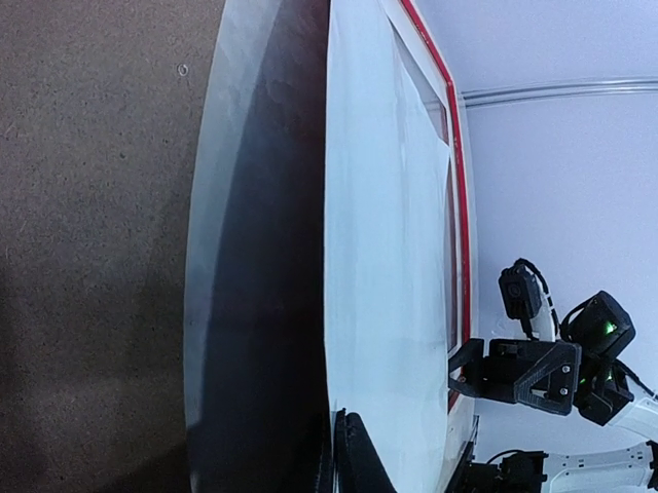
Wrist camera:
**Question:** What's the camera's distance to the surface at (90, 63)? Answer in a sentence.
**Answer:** It's about 7.0 centimeters away.

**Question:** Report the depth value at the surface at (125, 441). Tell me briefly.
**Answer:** Roughly 7.4 centimeters from the viewpoint.

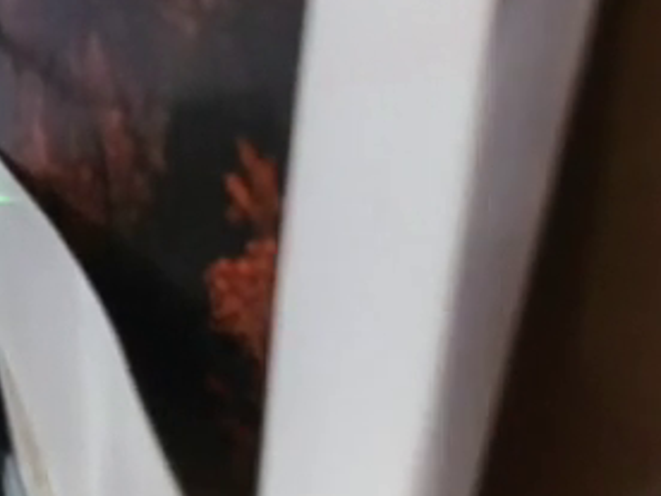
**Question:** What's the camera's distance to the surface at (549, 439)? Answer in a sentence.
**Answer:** It's about 9.2 centimeters away.

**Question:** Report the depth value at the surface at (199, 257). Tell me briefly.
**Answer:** Roughly 16.2 centimeters from the viewpoint.

